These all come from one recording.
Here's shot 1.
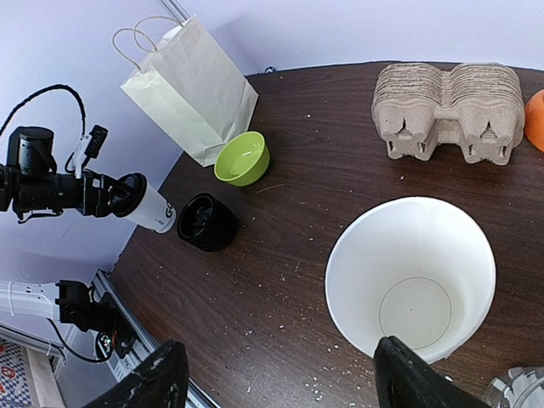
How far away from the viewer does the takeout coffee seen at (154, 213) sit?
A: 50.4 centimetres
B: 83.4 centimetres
A
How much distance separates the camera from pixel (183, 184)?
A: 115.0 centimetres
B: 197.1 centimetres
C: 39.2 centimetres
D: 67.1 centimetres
D
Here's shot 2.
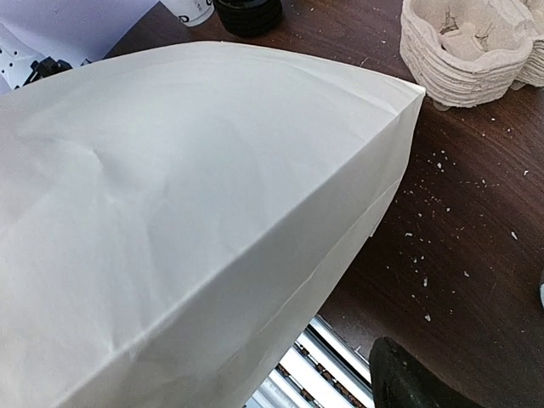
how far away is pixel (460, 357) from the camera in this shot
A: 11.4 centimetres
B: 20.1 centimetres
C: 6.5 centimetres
B
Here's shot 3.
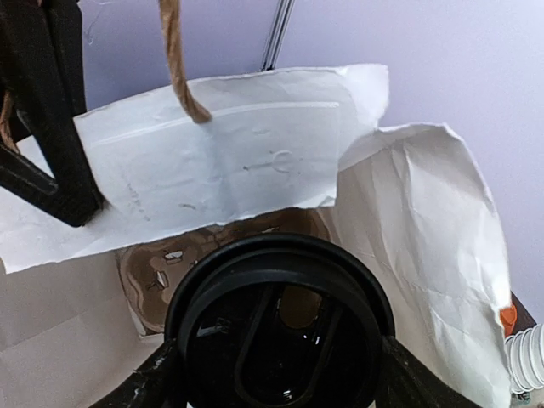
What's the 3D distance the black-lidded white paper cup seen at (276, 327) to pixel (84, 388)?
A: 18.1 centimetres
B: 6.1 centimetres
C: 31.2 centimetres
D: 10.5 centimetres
C
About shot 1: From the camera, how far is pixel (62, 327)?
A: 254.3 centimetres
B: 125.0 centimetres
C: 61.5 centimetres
C
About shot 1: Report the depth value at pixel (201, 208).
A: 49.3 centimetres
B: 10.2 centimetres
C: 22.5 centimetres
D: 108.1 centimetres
A
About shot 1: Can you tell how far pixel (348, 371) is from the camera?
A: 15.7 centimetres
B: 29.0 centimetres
B
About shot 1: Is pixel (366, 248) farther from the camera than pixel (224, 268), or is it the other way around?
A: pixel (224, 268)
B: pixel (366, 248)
A
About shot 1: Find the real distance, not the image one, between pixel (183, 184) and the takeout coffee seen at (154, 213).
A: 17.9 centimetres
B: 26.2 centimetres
A
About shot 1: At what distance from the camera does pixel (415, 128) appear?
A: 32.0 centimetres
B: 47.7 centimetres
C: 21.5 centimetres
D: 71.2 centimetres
A
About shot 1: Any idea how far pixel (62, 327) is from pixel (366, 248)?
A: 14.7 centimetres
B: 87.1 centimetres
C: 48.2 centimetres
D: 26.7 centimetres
B
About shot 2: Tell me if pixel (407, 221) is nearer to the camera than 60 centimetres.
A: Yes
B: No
A
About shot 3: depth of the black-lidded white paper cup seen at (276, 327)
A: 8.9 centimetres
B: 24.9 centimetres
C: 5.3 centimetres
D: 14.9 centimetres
A
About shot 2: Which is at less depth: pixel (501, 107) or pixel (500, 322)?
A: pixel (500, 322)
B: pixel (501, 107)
A
